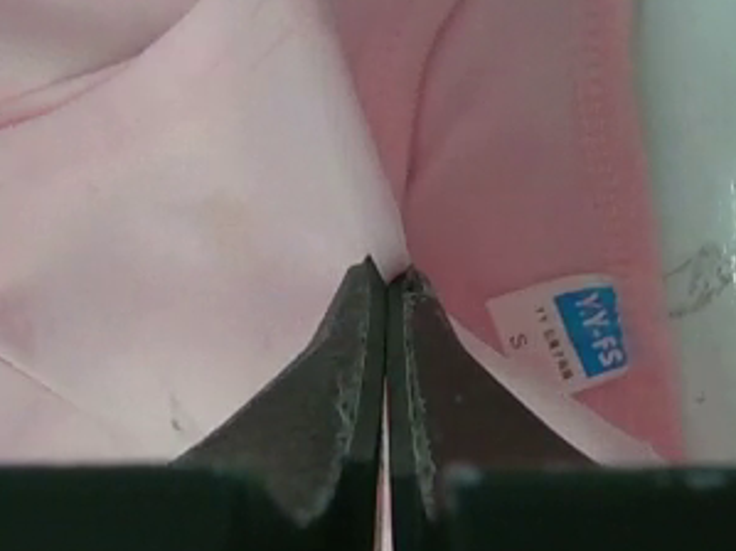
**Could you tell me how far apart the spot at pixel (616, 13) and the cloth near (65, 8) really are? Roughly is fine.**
roughly 0.13 m

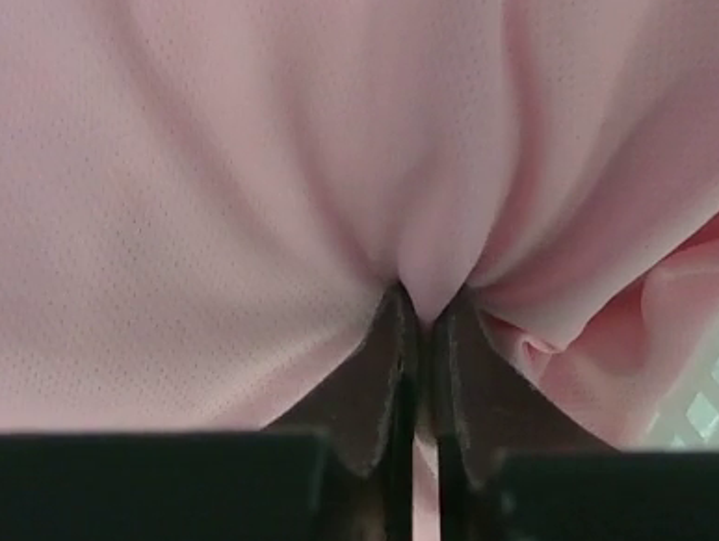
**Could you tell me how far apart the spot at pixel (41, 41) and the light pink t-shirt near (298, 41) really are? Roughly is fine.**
roughly 0.04 m

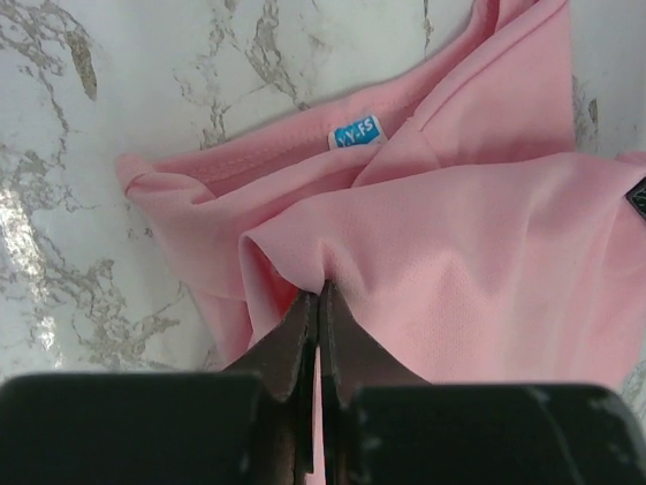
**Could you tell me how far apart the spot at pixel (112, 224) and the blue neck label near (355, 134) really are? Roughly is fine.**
roughly 0.10 m

